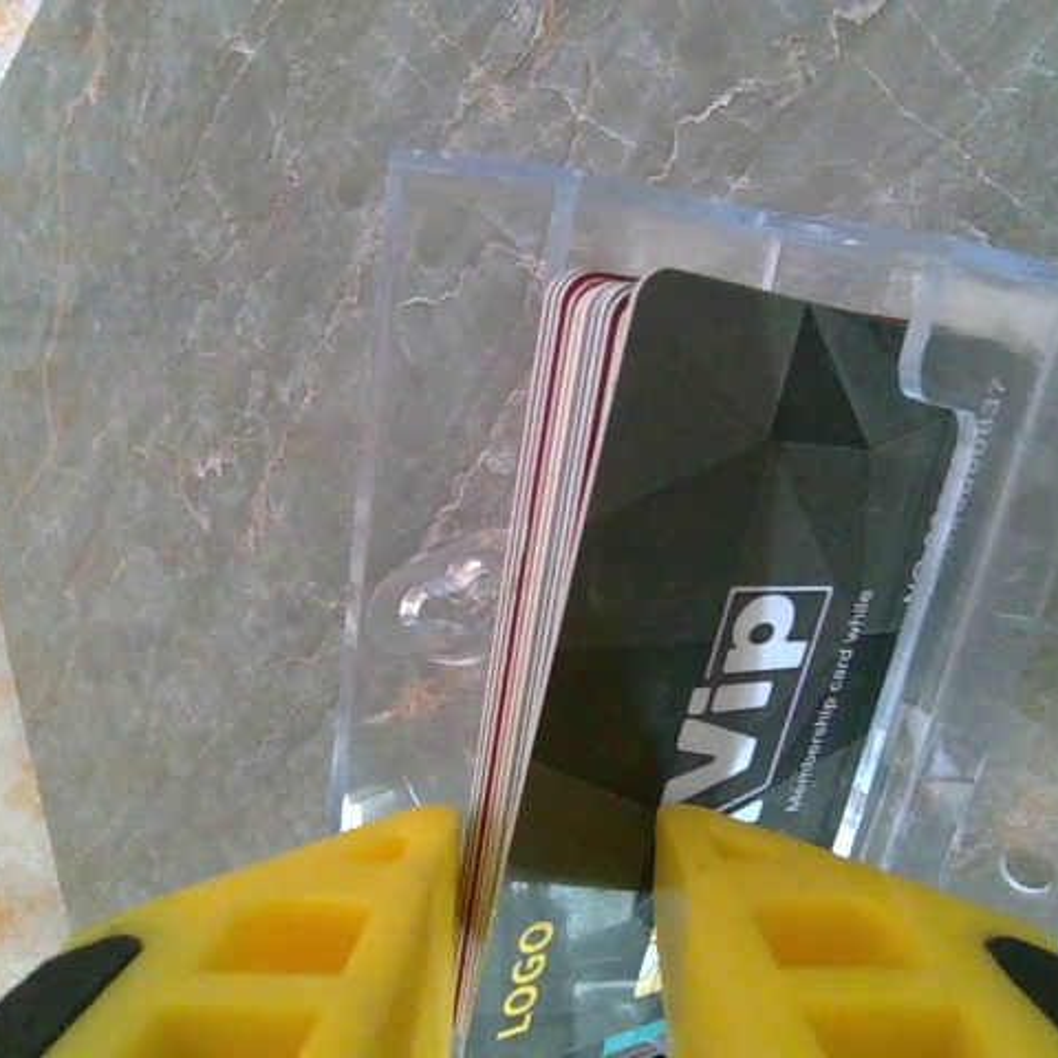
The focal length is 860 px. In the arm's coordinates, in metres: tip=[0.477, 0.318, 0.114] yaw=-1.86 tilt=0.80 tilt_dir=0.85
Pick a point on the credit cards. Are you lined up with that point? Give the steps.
Credit cards: at (556, 552)
Spot straight below the gripper: (563, 845)
Error right in the picture ≈ 0.006 m
Error up in the picture ≈ 0.034 m
Picture right, in the arm's axes = (cos(yaw), sin(yaw)) = (cos(-1.86), sin(-1.86)) = (-0.285, -0.958)
Picture up, in the arm's axes = (-sin(yaw), cos(yaw)) = (0.958, -0.285)
Move = error right × picture right + error up × picture up = 0.006 × (-0.285, -0.958) + 0.034 × (0.958, -0.285) = (0.031, -0.015) m
Goal = tip + move = (0.477, 0.318) + (0.031, -0.015) = (0.508, 0.303) m
Distance to move = √(0.031² + (-0.015)²) = 0.034 m
Lined up (within 0.02 m)? 0.034 ≥ 0.02, so no
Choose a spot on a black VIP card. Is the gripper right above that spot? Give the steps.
Black VIP card: at (750, 552)
Spot straight below the gripper: (563, 845)
Error right in the picture ≈ 0.015 m
Error up in the picture ≈ 0.033 m
Picture right, in the arm's axes = (cos(yaw), sin(yaw)) = (cos(-1.86), sin(-1.86)) = (-0.285, -0.958)
Picture up, in the arm's axes = (-sin(yaw), cos(yaw)) = (0.958, -0.285)
Move = error right × picture right + error up × picture up = 0.015 × (-0.285, -0.958) + 0.033 × (0.958, -0.285) = (0.027, -0.024) m
Goal = tip + move = (0.477, 0.318) + (0.027, -0.024) = (0.504, 0.294) m
Distance to move = √(0.027² + (-0.024)²) = 0.036 m
Lined up (within 0.02 m)? 0.036 ≥ 0.02, so no
